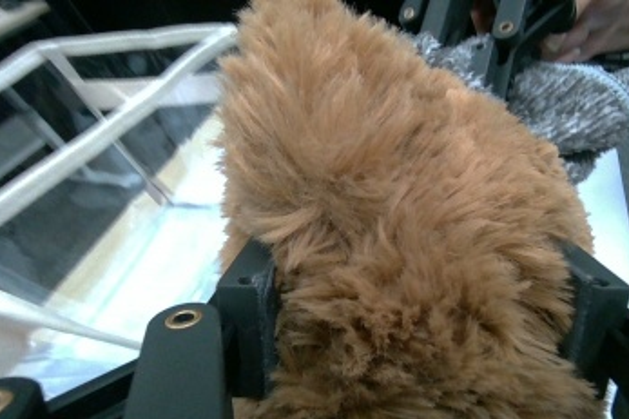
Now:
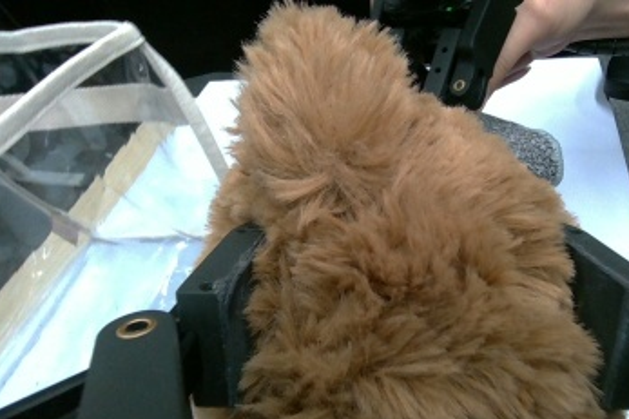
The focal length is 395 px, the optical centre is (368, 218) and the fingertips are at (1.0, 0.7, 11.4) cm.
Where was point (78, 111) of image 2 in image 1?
[184, 94]
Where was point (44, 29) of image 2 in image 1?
[169, 32]
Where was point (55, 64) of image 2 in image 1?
[172, 58]
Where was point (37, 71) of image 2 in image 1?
[159, 62]
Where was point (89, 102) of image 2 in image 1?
[193, 87]
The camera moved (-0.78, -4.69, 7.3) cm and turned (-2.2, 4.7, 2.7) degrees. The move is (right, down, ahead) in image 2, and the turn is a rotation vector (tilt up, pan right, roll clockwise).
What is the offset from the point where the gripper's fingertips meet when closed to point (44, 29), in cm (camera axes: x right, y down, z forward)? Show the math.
In image 1: (169, 32)
Lens distortion: small
With the camera's turn undone = (169, 32) rotated by (2.2, -4.7, -2.7) degrees = (112, 15)
Shift in x = 112 - 44 = 68 px
Pixels from centre = 112 - 368 = -256 px
Depth = (focal length * move right - pixels from centre * move ahead) / shift = (395 * (-0.78) - (-256) * 7.3) / 68 = (-308.1 - (-1868.8)) / 68 = 1560.7 / 68 = 23.0 cm
Right of the camera ~ -19.1 cm
Down from the camera ~ -11.0 cm
Offset = (right, down, depth) - fingertips = (-19.1, -11.0, 23.0) - (1.0, 0.7, 11.4) = (-20.1, -11.7, 11.6) cm
Would the fingertips close on that exact spot? no
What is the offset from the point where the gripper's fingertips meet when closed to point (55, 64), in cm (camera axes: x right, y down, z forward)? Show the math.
In image 1: (172, 58)
Lens distortion: small
With the camera's turn undone = (172, 58) rotated by (2.2, -4.7, -2.7) degrees = (118, 43)
Shift in x = 118 - 55 = 63 px
Pixels from centre = 118 - 368 = -250 px
Depth = (focal length * move right - pixels from centre * move ahead) / shift = (395 * (-0.78) - (-250) * 7.3) / 63 = (-308.1 - (-1825)) / 63 = 1516.9 / 63 = 24.1 cm
Right of the camera ~ -19.4 cm
Down from the camera ~ -9.4 cm
Offset = (right, down, depth) - fingertips = (-19.4, -9.4, 24.1) - (1.0, 0.7, 11.4) = (-20.4, -10.1, 12.7) cm
Would the fingertips close on that exact spot? no
